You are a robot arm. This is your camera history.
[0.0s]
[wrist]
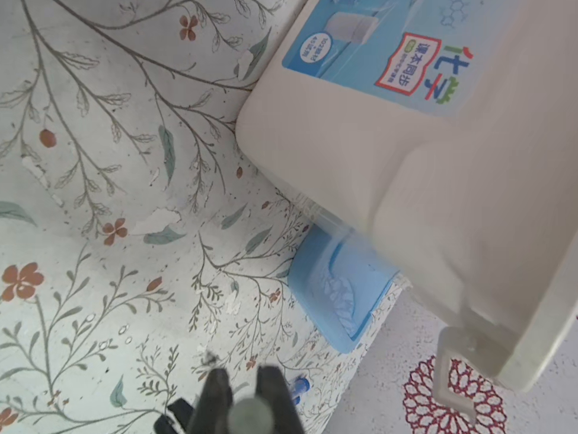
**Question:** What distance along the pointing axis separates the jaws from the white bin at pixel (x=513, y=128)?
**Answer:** ~76 mm.

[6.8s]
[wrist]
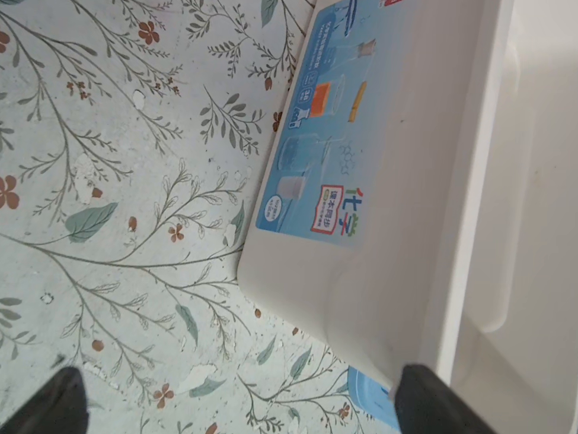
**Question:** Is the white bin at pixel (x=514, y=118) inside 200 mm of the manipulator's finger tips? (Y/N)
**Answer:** N.

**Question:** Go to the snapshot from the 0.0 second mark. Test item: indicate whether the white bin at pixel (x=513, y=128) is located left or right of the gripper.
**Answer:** Right.

